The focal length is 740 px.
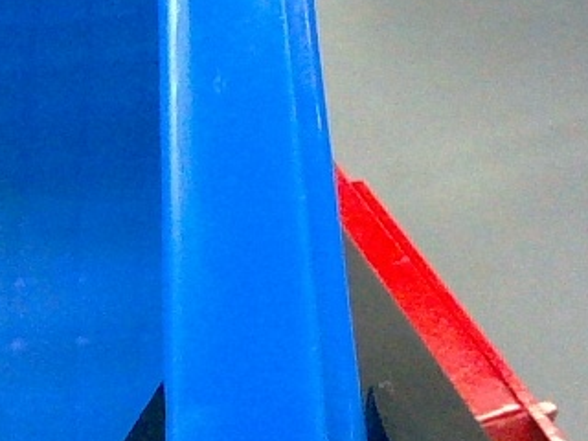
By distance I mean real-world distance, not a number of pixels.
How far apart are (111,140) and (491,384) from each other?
27.4cm

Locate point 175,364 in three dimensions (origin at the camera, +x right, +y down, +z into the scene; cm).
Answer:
(-1.2, 1.4, 7.3)

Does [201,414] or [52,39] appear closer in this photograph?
[201,414]

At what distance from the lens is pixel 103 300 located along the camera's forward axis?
23.4cm

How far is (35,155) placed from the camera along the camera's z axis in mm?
253

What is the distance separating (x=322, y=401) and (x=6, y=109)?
0.220 meters

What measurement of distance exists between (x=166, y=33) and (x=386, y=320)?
305mm

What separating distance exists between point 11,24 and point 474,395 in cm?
30.8

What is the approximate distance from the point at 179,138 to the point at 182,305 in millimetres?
19

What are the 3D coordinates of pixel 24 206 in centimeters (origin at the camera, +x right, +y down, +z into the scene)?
(-9.3, -0.5, 24.7)

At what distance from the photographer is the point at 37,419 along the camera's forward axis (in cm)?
21.7

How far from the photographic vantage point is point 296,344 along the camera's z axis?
0.072 m

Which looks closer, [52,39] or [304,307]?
[304,307]

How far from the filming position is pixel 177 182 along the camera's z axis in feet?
0.253

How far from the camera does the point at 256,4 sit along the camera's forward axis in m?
0.088

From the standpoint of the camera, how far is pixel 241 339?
0.235 feet

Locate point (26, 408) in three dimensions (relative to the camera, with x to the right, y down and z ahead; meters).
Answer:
(-0.082, 0.058, 0.219)

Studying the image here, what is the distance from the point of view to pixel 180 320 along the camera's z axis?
2.82 inches

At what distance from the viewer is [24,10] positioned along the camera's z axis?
257 mm
